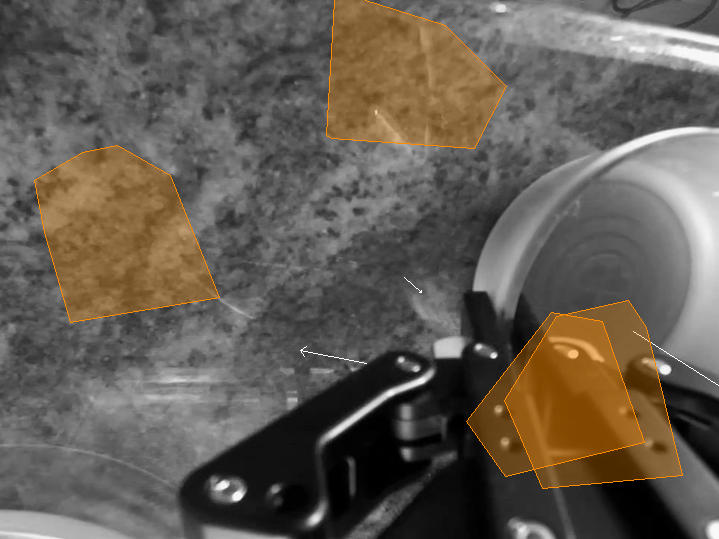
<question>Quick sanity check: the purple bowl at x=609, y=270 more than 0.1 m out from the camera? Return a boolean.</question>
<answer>True</answer>
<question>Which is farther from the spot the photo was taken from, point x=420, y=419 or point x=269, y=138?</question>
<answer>point x=269, y=138</answer>
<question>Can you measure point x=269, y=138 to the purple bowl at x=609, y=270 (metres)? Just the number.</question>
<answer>0.133</answer>
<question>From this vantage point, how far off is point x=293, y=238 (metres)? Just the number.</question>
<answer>0.194</answer>
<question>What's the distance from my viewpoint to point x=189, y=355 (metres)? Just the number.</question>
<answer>0.199</answer>
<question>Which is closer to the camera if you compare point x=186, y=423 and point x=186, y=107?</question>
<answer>point x=186, y=107</answer>
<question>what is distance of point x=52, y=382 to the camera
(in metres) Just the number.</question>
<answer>0.193</answer>
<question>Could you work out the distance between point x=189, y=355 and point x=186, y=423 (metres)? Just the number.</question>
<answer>0.027</answer>
